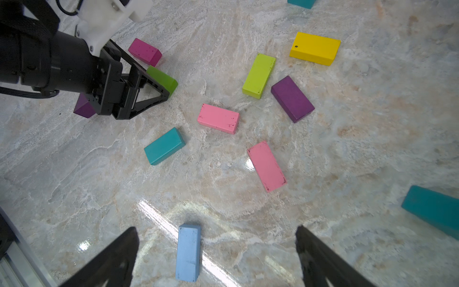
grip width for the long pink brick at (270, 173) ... 1 in.
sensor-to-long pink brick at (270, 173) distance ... 8 in.
